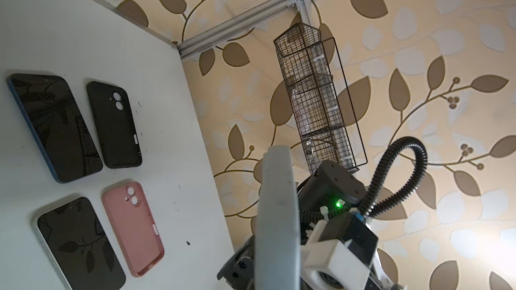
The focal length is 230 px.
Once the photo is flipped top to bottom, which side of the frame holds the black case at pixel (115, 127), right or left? Left
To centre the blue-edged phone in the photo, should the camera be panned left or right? Left
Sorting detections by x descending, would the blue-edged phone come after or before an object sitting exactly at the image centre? After
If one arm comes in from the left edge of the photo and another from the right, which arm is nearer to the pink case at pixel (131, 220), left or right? Left
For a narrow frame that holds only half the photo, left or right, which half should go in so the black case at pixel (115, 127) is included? Left
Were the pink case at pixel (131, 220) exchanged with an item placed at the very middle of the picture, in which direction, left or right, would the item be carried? Left
